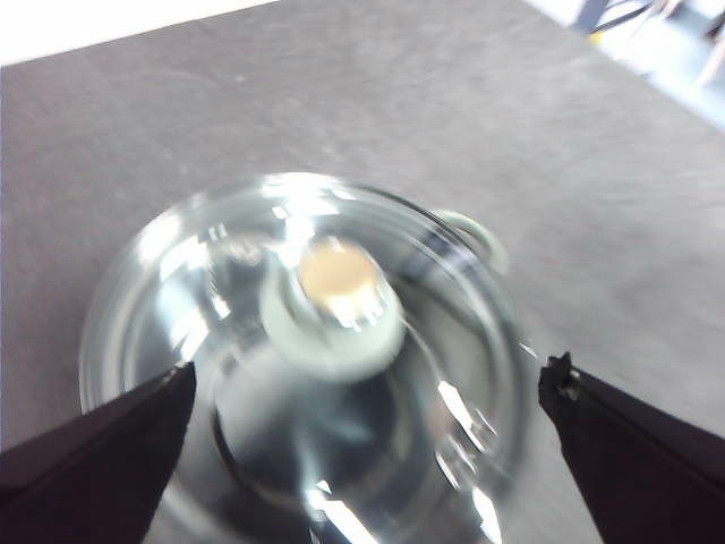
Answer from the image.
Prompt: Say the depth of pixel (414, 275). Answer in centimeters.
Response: 36.2

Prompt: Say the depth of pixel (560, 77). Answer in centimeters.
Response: 78.6

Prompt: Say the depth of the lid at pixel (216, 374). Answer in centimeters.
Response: 34.2

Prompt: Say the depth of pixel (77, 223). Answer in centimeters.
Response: 47.1

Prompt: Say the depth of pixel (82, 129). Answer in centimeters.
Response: 53.8

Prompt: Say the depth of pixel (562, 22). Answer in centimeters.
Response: 90.3

